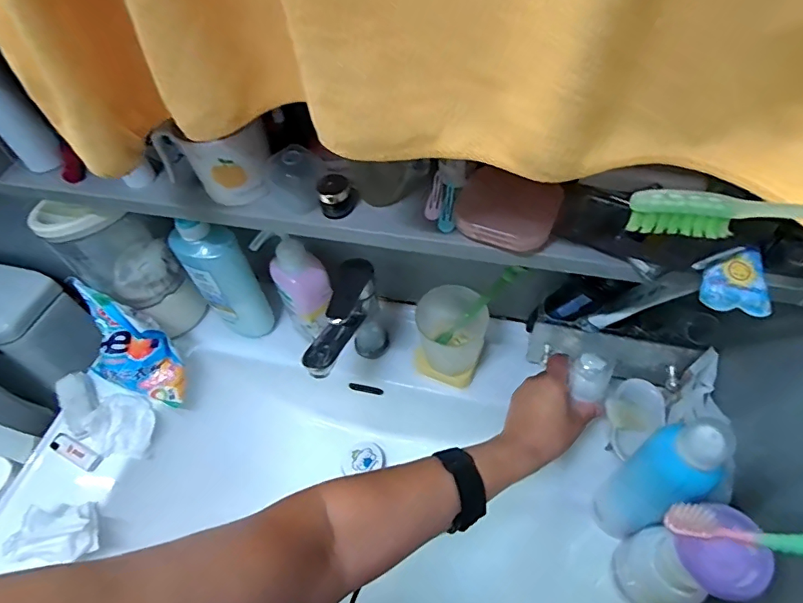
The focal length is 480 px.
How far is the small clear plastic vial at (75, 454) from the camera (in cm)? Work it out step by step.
Edges: (53, 438), (97, 466)
Actual size across the line of sight ≈ 6.9 cm
Apparent size = √((97 - 53)² + (466 - 438)²) = 52 px
Depth = focal length · actual size / apparent size = 480 · 6.9 / 52 = 63.7 cm
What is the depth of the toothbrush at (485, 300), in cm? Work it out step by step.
Edges: (438, 342), (519, 266)
Actual size across the line of sight ≈ 13.5 cm
Apparent size = √((519 - 438)² + (342 - 266)²) = 111 px
Depth = focal length · actual size / apparent size = 480 · 13.5 / 111 = 58.4 cm
